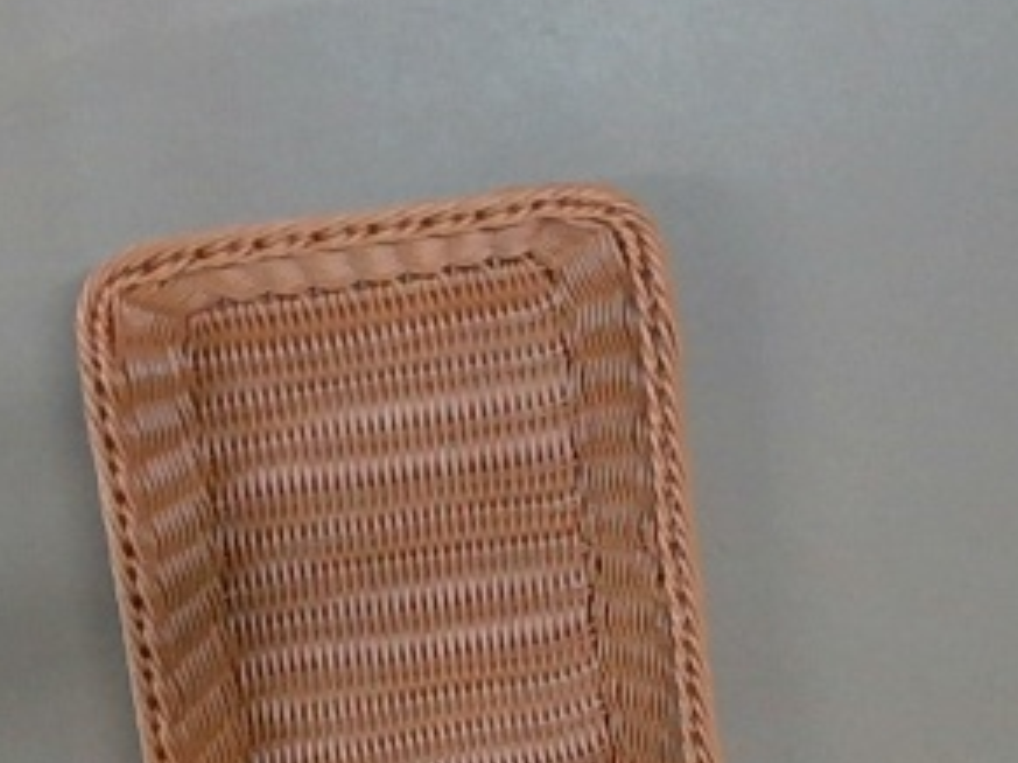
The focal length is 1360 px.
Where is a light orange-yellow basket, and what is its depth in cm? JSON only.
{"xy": [390, 432], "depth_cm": 61.7}
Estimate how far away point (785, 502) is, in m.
0.627
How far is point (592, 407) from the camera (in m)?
0.605
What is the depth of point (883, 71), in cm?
60.2
